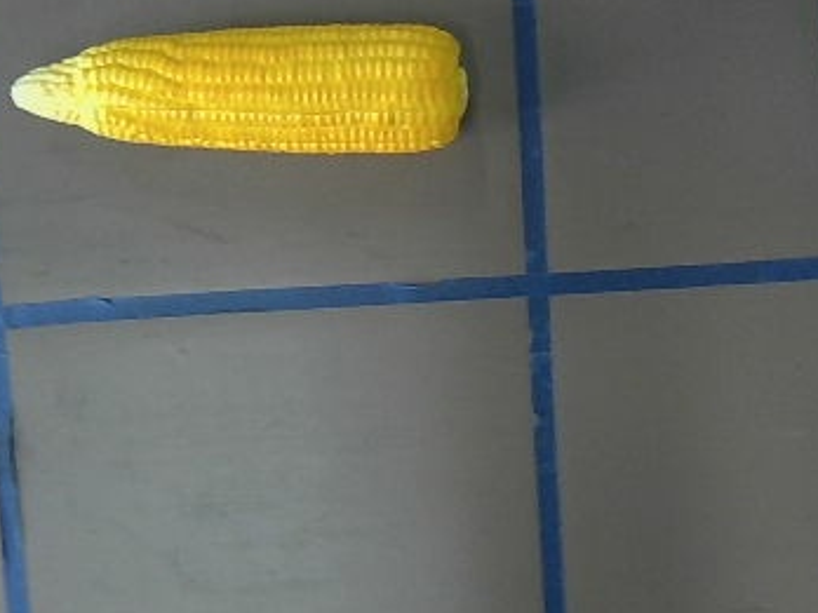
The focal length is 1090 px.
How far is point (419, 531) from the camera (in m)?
0.486
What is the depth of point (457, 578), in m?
0.488
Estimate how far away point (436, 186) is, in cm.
47.3
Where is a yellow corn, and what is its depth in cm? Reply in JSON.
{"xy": [302, 90], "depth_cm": 42.5}
